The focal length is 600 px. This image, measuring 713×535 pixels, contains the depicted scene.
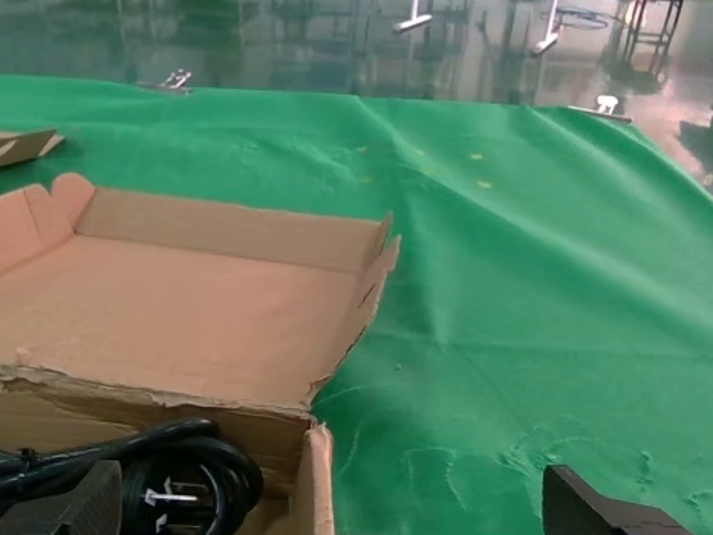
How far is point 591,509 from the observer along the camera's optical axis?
12.6 cm

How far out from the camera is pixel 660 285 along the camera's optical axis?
428mm

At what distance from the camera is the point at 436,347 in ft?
1.191

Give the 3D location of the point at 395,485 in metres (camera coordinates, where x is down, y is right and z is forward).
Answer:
(0.101, 0.018, 0.287)

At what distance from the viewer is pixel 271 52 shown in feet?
9.890

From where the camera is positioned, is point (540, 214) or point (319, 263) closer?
point (319, 263)

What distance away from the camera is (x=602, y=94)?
2763 millimetres

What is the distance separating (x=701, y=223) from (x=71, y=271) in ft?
1.585

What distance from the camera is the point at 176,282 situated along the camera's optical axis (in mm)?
385

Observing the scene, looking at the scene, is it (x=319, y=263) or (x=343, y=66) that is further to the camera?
(x=343, y=66)

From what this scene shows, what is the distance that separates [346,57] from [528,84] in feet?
2.944

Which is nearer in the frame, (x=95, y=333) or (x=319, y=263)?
(x=95, y=333)

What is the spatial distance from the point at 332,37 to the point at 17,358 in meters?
3.219

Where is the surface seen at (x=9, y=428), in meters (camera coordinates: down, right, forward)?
(0.077, -0.165, 0.277)

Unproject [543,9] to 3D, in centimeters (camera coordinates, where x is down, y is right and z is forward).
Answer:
(-160.9, 116.6, 372.3)

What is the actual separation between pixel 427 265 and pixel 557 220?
0.432 ft

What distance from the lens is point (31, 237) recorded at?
0.397m

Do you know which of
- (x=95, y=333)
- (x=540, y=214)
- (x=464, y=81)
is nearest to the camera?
(x=95, y=333)

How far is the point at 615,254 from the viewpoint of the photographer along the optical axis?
45.8 centimetres

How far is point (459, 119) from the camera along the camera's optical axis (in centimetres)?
65.2

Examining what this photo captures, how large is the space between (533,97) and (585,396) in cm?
257.9

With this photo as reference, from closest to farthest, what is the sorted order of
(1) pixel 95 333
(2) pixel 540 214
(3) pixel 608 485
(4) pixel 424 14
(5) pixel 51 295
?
(3) pixel 608 485 → (1) pixel 95 333 → (5) pixel 51 295 → (2) pixel 540 214 → (4) pixel 424 14

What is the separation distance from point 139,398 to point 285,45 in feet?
10.263
